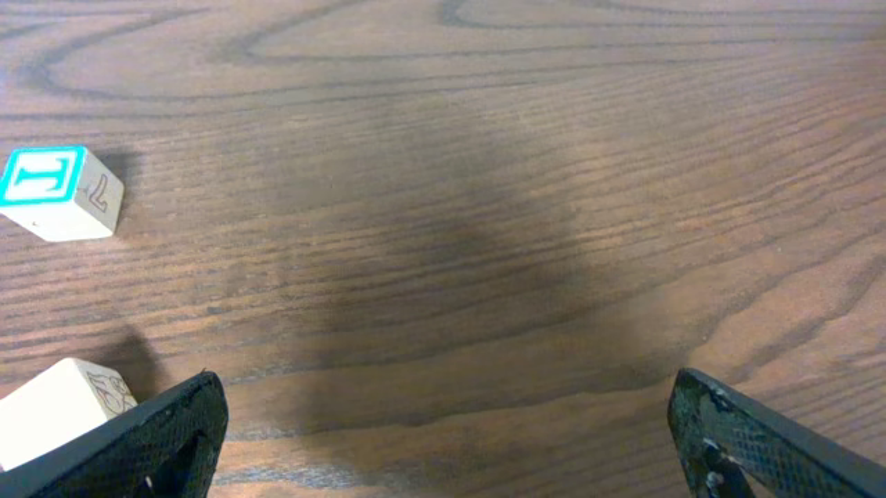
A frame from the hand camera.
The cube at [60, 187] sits 19 centimetres from the gripper's fingertips.
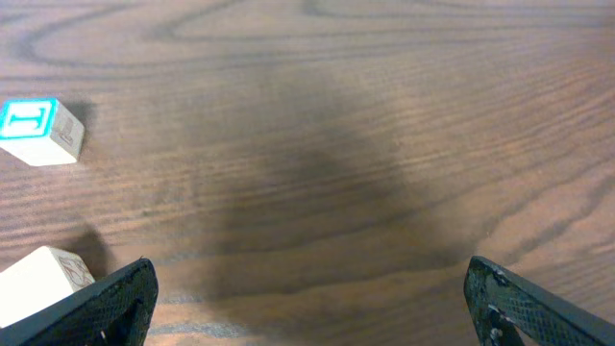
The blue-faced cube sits 19 centimetres from the gripper's fingertips.
